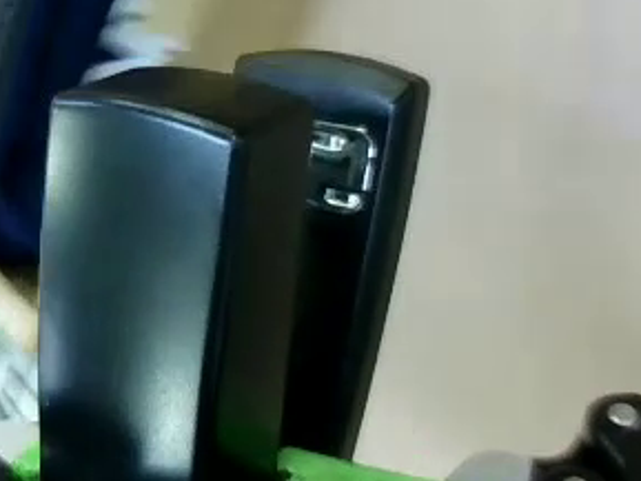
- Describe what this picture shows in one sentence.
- A close-up of a black stapler standing upright with its metal anvil plate visible, in front of a plain beige surface, with green and black parts along the bottom edge.
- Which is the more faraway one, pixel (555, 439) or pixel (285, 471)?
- Given pixel (555, 439) and pixel (285, 471), the farther one from the lens is pixel (555, 439).
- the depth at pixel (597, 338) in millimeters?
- From where the picture was taken, pixel (597, 338) is about 260 mm away.
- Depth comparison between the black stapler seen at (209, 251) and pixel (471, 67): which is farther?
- Between pixel (471, 67) and the black stapler seen at (209, 251), the one that lies farther from the camera is pixel (471, 67).
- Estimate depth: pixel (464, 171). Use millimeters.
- Pixel (464, 171) appears at a camera distance of 280 mm.
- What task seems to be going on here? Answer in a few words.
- Handling a stapler
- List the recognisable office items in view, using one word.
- Stapler
